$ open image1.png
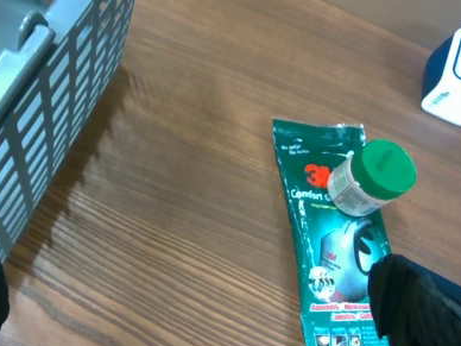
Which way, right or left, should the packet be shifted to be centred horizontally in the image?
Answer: Left
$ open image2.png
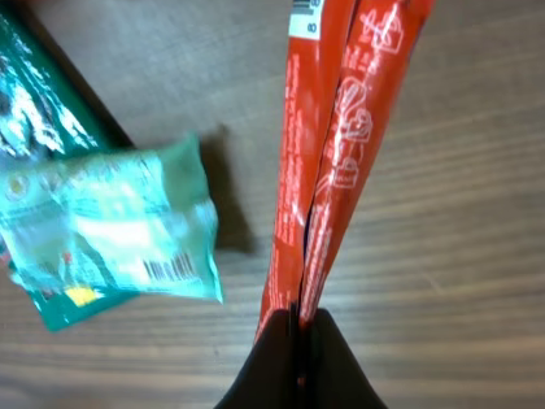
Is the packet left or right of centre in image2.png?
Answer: Left
